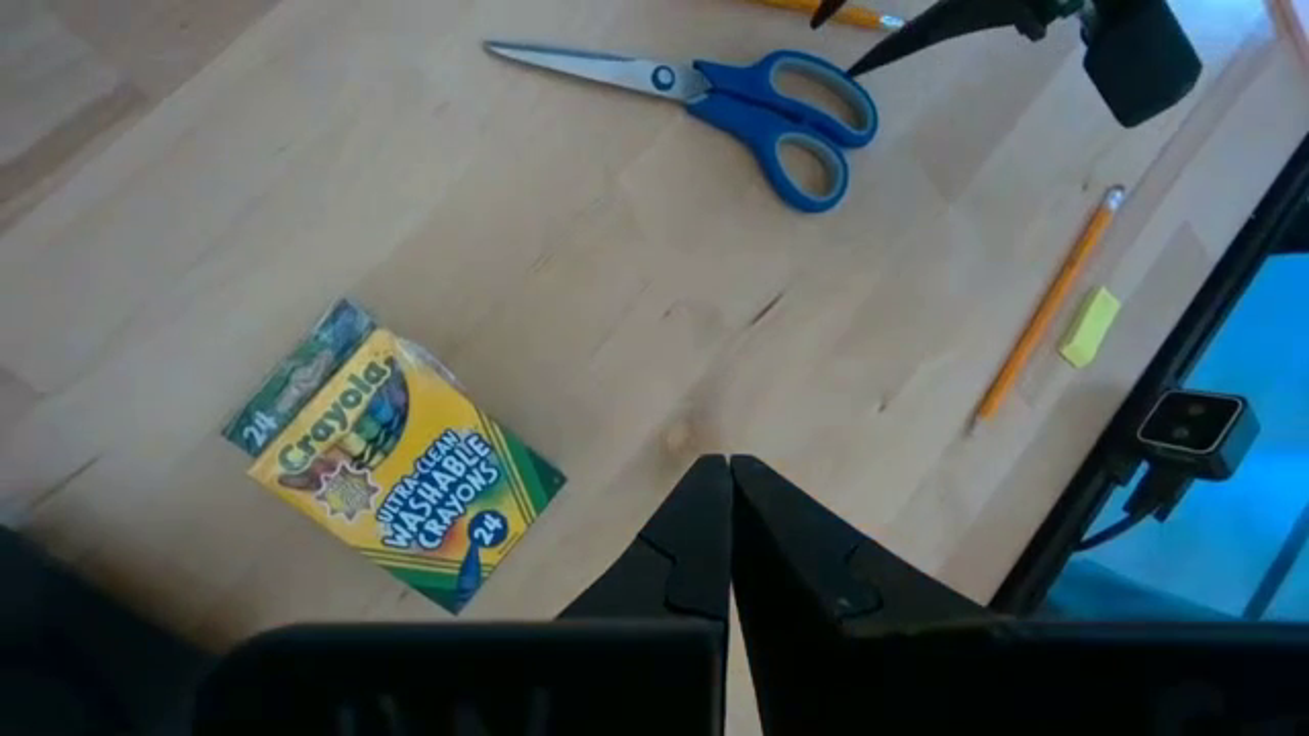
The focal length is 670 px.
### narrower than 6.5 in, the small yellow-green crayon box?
Yep.

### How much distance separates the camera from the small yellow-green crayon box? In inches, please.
Around 9.8 in.

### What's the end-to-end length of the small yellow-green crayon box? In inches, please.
Around 4.6 in.

